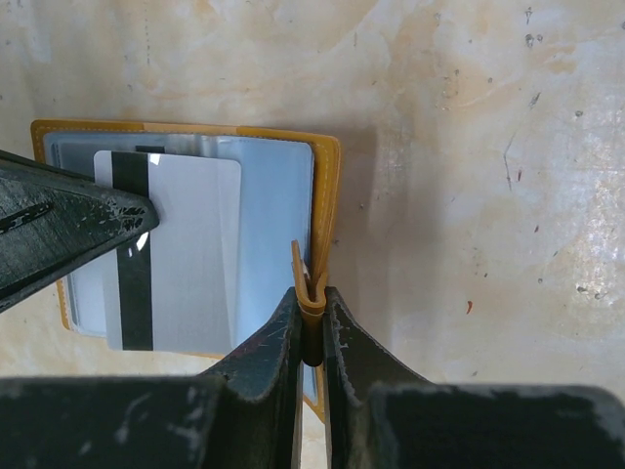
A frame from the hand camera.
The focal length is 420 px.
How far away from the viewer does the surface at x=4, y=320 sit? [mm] It's 249 millimetres away.
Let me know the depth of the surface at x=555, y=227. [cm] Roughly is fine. The surface at x=555, y=227 sits about 13 centimetres away.
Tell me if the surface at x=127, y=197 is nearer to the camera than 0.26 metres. yep
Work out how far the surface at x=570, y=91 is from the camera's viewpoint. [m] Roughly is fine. Around 0.12 metres.
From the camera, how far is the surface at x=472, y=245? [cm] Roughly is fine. Looks like 15 centimetres.
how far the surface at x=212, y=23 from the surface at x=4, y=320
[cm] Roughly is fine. Around 21 centimetres.
